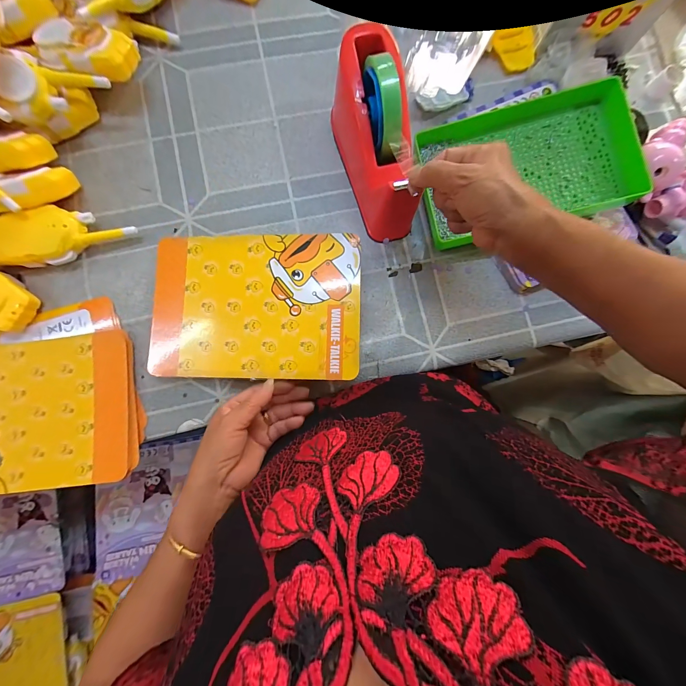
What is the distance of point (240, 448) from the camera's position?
0.294 meters

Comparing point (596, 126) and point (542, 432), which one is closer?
point (596, 126)

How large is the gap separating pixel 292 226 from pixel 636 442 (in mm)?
407

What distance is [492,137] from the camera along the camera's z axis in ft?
1.279

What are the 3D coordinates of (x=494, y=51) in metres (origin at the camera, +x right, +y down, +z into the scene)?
(0.218, -0.421, 0.425)

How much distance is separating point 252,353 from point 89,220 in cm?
27.0

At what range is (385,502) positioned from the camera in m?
0.189

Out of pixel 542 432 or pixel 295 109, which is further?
pixel 542 432

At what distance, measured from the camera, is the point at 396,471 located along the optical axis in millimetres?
203

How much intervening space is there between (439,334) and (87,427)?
0.441 meters

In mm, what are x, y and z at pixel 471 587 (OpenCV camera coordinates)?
(60, 114, 137)

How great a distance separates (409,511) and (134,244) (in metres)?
0.430

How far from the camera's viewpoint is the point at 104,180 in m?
0.389

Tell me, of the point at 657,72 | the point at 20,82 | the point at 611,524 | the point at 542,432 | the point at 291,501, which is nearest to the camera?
the point at 611,524

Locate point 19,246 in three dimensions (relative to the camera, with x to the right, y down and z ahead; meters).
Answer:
(-0.377, -0.112, 0.343)

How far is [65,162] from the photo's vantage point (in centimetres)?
38.3

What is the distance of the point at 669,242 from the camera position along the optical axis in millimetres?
399

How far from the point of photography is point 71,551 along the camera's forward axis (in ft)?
2.119

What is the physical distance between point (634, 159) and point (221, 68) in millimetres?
541

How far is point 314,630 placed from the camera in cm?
15.1

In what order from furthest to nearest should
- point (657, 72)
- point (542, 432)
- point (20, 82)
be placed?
point (542, 432) > point (657, 72) > point (20, 82)

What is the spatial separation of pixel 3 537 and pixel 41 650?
0.233 m

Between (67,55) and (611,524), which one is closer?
(611,524)
